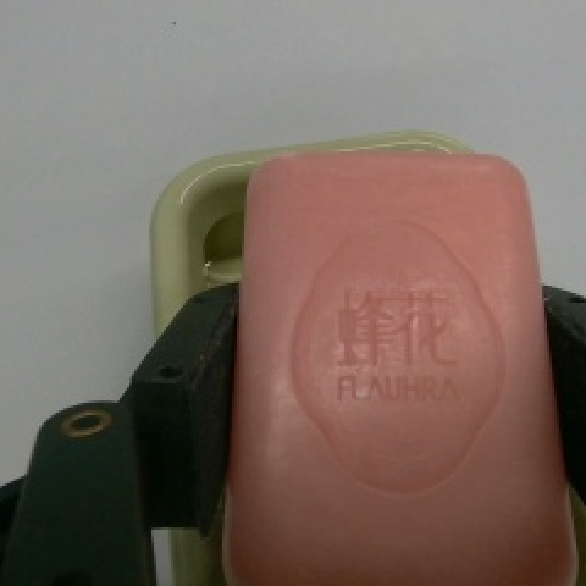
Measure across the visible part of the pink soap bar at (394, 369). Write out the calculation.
Real span: about 4.8 cm
Edge pixels: (238, 369), (548, 369)
Span in the image = 548 - 238 = 310 px
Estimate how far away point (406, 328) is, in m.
0.080
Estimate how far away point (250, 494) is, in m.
0.075
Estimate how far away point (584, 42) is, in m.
0.195
